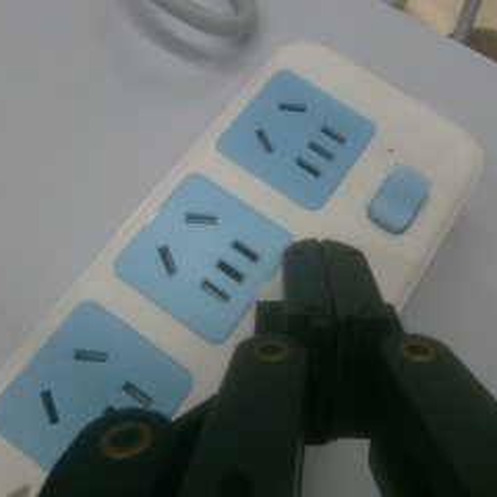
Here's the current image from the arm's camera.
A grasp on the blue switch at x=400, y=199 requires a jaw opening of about 1.1 centimetres.
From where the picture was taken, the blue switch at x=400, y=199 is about 12.1 centimetres away.
